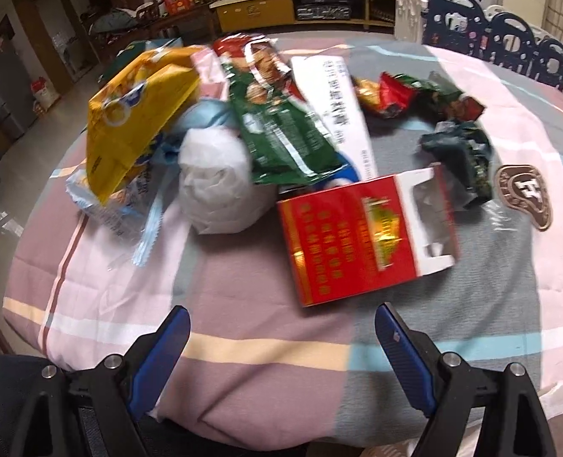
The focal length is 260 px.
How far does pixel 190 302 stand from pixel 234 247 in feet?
0.15

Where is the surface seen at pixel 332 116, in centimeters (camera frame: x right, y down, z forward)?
(3.5, -7.7, 16.3)

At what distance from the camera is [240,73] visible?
14.7 cm

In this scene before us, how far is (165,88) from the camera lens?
0.425 feet

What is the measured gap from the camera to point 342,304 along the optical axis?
13.8cm

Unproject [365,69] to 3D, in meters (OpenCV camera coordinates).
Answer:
(0.108, -0.209, 0.281)

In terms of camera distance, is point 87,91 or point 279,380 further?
point 87,91

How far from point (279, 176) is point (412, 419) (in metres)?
0.15

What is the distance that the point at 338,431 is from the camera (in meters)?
0.10

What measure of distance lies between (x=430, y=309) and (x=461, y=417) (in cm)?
9.5

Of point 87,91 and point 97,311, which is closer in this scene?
point 97,311

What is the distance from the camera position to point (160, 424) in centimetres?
11.7

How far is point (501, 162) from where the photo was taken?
0.18 m

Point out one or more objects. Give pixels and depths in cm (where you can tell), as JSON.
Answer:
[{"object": "red carton", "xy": [350, 237], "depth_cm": 12.6}, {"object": "white crumpled ball", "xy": [220, 183], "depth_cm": 13.5}, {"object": "white bag", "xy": [561, 428]}, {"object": "plaid-covered table", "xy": [245, 301], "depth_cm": 14.8}, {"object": "green wrapper", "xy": [279, 132], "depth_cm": 13.8}, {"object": "yellow snack bag", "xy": [132, 124], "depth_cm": 13.5}]

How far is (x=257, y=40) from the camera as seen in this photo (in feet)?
0.53

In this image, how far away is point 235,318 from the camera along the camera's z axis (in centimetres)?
14.2

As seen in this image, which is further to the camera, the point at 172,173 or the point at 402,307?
the point at 172,173

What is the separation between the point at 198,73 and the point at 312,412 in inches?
8.08
